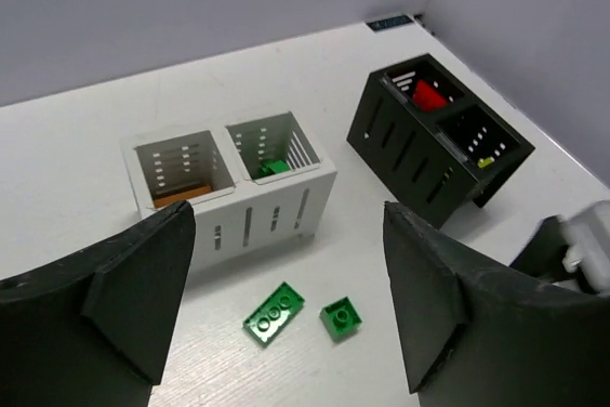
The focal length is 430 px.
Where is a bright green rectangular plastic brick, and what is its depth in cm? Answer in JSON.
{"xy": [282, 305], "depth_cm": 45.2}
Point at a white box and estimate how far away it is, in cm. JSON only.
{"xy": [249, 213], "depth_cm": 41.0}
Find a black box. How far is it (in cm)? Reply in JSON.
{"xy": [443, 153], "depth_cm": 47.4}
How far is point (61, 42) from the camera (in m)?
0.547
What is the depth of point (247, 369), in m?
0.418
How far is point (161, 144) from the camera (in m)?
0.416
